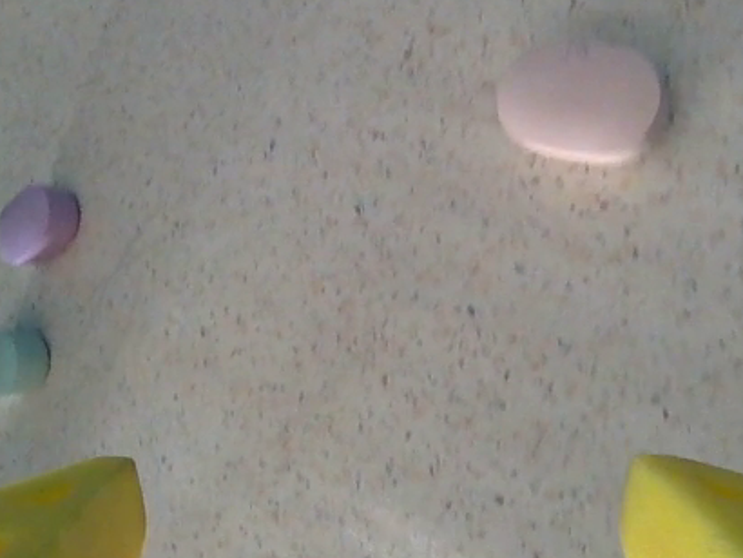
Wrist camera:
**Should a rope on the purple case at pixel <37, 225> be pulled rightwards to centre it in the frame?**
yes

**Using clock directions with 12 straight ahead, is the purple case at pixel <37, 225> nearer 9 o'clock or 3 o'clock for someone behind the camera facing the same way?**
9 o'clock

